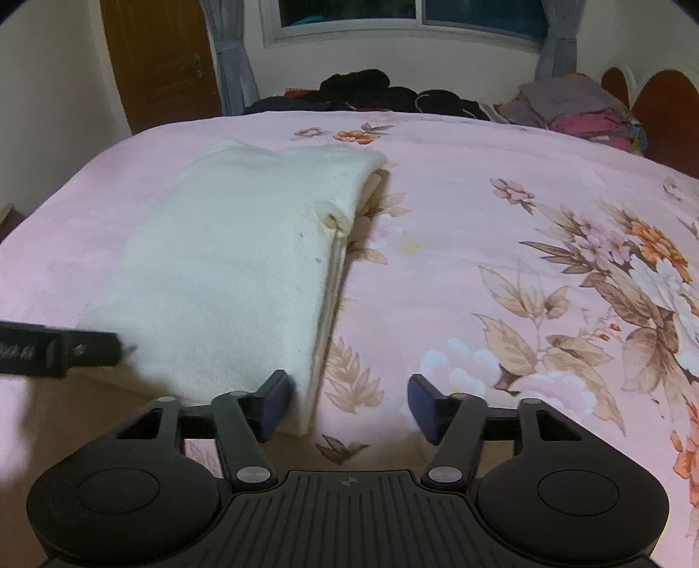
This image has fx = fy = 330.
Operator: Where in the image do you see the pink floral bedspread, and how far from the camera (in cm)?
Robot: column 481, row 184, 27.6 cm
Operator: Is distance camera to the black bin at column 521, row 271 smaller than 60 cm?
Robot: not in this picture
